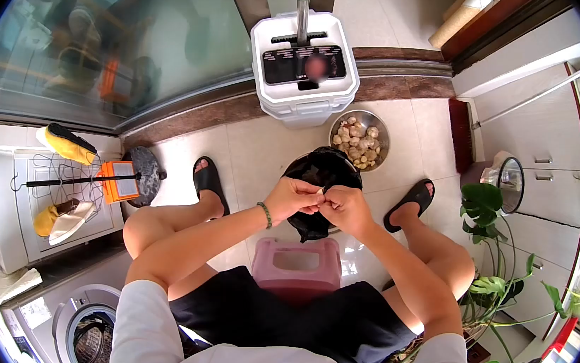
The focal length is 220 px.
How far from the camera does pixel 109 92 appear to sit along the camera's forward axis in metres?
0.69

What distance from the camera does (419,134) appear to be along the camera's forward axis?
2.640ft

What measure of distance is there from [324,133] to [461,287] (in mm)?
681

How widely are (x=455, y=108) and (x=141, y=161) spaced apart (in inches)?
58.82

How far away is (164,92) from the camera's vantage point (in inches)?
32.55

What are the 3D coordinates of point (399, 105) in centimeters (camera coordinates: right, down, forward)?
(46.5, -32.2, 79.6)

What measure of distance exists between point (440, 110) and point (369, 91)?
372mm

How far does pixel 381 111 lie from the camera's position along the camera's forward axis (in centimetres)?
79.2

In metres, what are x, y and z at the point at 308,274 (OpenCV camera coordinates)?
(0.057, 0.280, 0.615)

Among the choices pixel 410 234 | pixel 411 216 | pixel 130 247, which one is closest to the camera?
pixel 130 247

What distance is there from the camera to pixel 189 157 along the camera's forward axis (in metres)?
0.89

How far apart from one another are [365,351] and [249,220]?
15.05 inches

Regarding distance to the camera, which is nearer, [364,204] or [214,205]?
[364,204]

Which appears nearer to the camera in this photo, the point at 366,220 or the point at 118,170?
the point at 366,220

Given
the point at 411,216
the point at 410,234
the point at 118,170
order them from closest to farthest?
the point at 410,234, the point at 411,216, the point at 118,170

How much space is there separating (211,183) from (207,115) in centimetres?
29.0

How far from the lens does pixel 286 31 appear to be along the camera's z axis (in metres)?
0.38

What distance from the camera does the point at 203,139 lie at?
2.852 feet

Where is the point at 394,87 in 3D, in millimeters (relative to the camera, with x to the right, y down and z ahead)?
(441, -399, 784)

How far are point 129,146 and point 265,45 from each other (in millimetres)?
899

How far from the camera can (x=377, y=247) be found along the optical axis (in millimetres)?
366

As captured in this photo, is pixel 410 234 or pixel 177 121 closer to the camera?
pixel 410 234

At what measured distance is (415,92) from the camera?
79.8 centimetres
